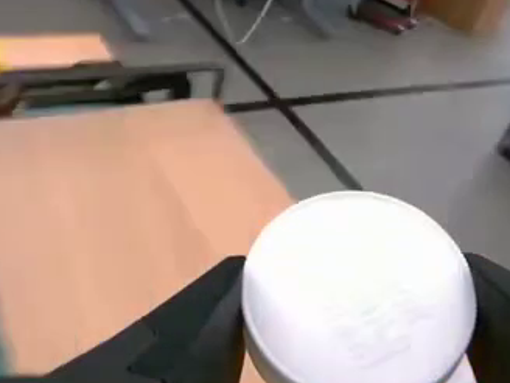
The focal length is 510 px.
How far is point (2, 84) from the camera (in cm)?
42.2
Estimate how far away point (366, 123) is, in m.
2.486
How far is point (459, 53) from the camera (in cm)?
355.9
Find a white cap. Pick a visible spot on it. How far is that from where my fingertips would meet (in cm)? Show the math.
Where the fingertips would meet: pixel (348, 275), depth ≈ 10.9 cm
White cap: pixel (358, 288), depth ≈ 9.2 cm
Ahead = object depth - fingertip depth = 9.2 - 10.9 = -1.7 cm
Right of the fingertips ≈ 0.0 cm
Down from the fingertips ≈ 0.0 cm
Total distance = √(ahead² + right² + down²) = √((-1.7)² + 0.0² + 0.0²) = 1.7 cm
